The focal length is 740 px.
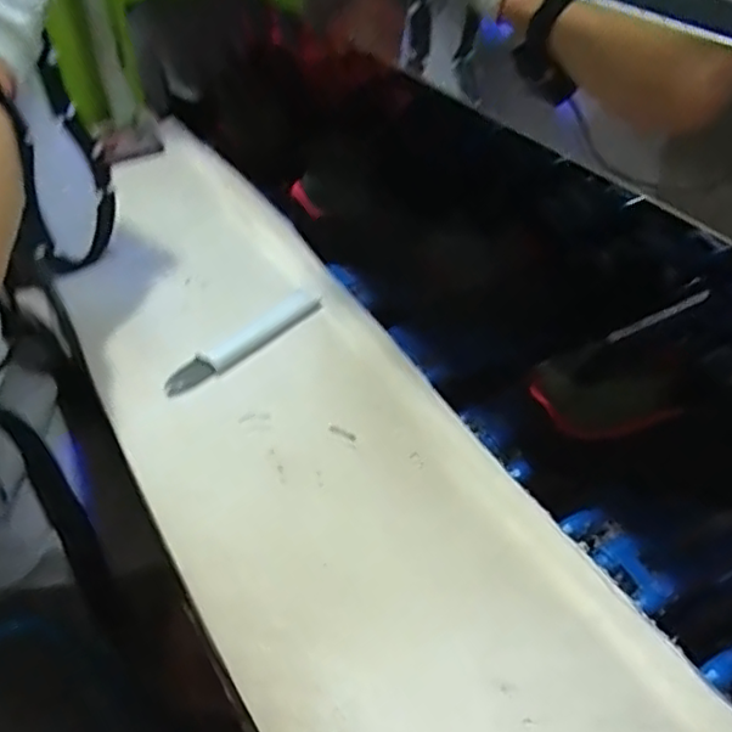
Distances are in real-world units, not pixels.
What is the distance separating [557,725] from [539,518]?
141mm

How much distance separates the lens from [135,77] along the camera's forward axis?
93.5 centimetres

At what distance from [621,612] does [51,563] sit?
0.547 metres

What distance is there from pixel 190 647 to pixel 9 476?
0.461 meters

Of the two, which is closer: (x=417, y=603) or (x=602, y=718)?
(x=602, y=718)

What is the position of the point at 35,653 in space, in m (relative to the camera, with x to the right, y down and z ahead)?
(-0.446, 0.388, 0.995)

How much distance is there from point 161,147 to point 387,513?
604mm

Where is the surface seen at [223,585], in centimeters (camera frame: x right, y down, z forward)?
(-9.1, 14.0, 47.1)

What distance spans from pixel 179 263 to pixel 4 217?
0.307 meters

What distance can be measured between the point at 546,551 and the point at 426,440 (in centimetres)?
12.5

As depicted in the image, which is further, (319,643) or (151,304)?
(151,304)

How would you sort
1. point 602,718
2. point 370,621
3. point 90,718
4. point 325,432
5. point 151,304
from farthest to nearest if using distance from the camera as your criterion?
1. point 90,718
2. point 151,304
3. point 325,432
4. point 370,621
5. point 602,718

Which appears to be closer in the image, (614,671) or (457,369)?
(614,671)

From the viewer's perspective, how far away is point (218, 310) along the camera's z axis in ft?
2.217

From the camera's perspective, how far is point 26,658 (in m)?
0.992

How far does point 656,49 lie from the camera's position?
698 mm

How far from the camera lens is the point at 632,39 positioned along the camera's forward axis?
2.266 feet

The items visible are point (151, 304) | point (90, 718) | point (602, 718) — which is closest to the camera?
point (602, 718)

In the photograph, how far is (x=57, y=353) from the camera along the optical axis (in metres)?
0.850

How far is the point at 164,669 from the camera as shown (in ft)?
3.382

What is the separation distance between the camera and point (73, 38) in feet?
3.105

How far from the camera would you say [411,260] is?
0.796 metres

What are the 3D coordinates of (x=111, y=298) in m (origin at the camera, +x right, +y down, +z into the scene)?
(-0.241, -0.064, 0.699)
